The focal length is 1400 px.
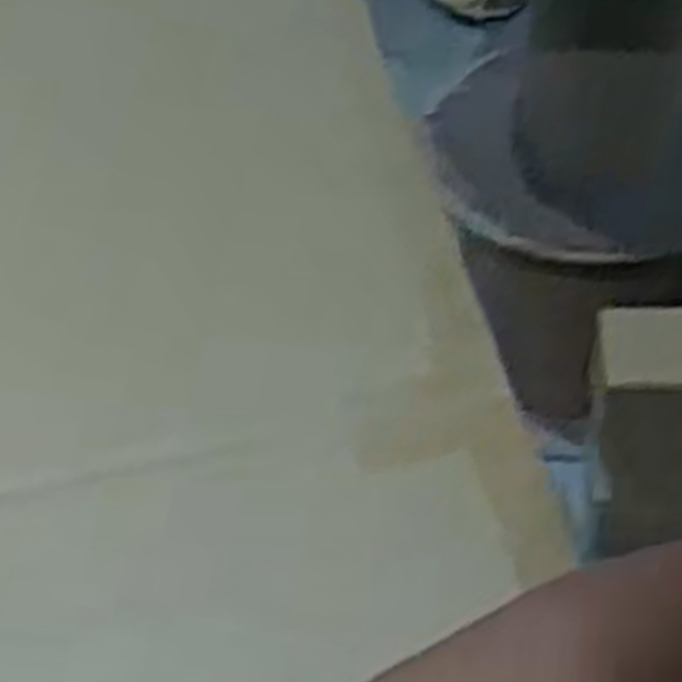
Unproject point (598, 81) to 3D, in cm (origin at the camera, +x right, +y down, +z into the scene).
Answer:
(23.7, -23.8, 130.7)

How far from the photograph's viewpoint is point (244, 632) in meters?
0.541

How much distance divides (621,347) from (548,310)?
10.5 cm

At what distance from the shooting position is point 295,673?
1.785 feet

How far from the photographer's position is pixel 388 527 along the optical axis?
561 mm

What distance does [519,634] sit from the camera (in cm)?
41.7

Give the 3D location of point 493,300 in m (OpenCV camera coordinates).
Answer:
(0.143, -0.037, 1.315)

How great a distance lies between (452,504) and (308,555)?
0.063 metres

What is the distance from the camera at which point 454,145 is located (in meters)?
1.435

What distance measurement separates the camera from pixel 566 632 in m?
0.417

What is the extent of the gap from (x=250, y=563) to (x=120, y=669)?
0.065 m

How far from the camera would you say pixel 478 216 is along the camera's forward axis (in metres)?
1.318

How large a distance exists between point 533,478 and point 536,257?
0.753 meters

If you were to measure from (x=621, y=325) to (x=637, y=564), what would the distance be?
0.830 meters

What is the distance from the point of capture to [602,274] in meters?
1.319

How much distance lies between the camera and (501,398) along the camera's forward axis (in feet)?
1.976

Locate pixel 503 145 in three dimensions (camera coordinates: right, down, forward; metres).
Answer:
(0.165, -0.199, 1.439)
